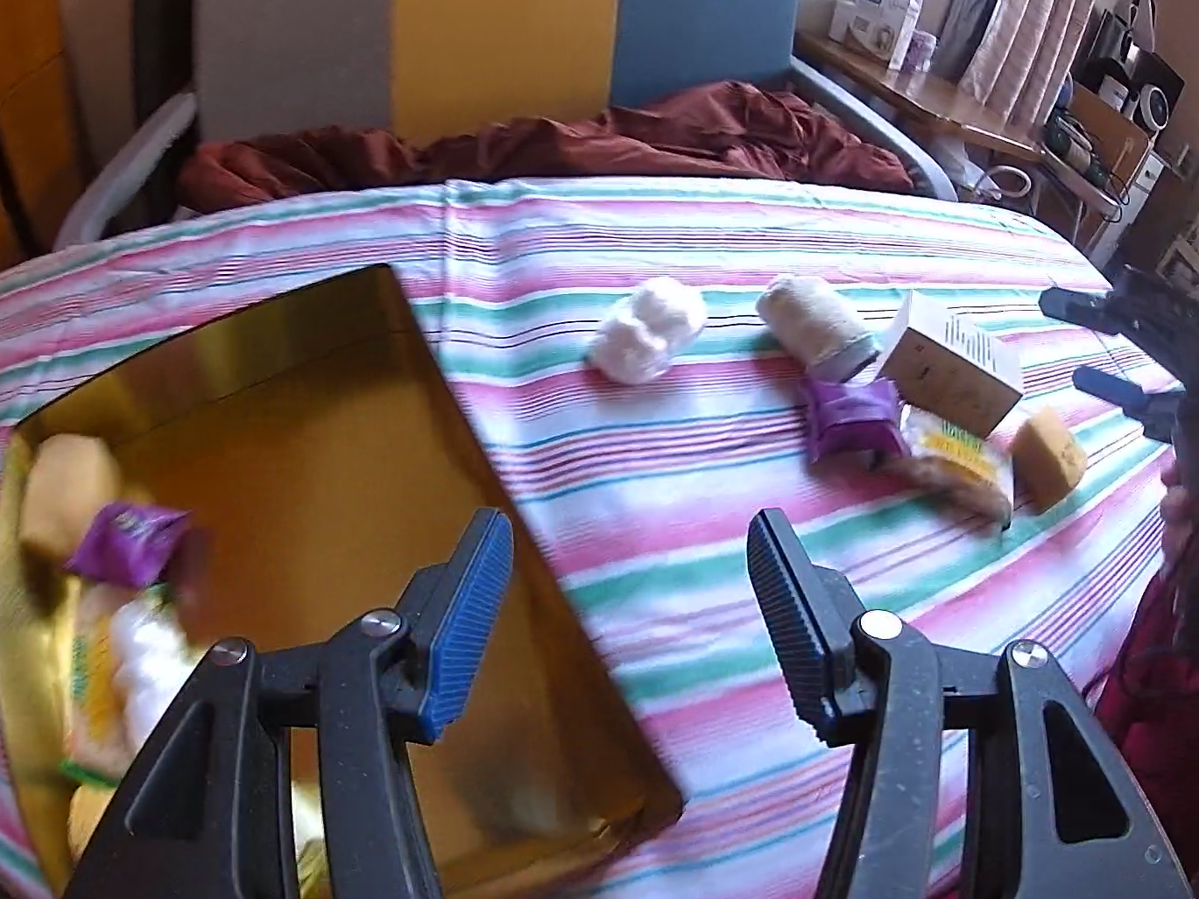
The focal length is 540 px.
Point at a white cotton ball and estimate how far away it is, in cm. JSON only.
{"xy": [645, 329], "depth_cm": 28.3}
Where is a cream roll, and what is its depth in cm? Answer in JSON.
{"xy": [807, 312], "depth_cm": 30.8}
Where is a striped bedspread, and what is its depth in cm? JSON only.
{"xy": [685, 509], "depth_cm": 24.8}
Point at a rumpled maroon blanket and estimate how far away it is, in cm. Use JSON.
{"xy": [553, 141], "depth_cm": 43.2}
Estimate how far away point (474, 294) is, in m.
0.329
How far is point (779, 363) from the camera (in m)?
0.328
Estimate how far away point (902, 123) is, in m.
0.894
